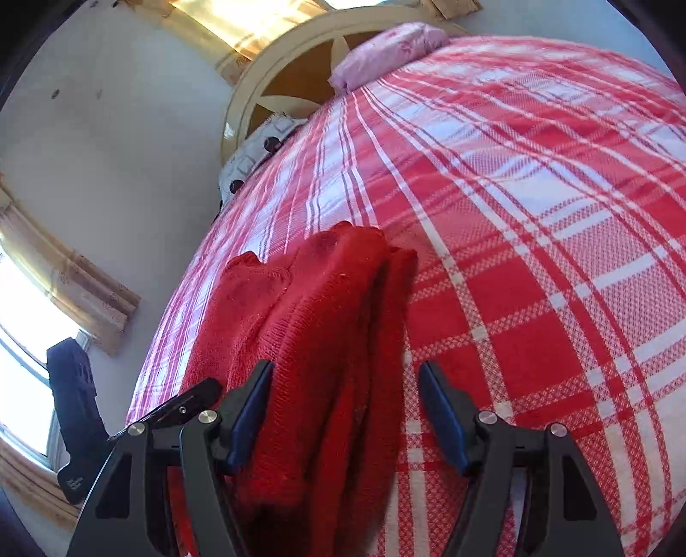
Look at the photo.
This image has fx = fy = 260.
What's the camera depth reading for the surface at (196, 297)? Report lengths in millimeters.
512 mm
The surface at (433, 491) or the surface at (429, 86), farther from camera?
The surface at (429, 86)
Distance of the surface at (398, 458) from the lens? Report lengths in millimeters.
98 mm
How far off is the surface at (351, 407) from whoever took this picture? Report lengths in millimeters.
110 mm
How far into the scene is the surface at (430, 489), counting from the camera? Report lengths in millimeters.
80 mm
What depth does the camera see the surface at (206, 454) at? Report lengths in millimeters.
56 mm
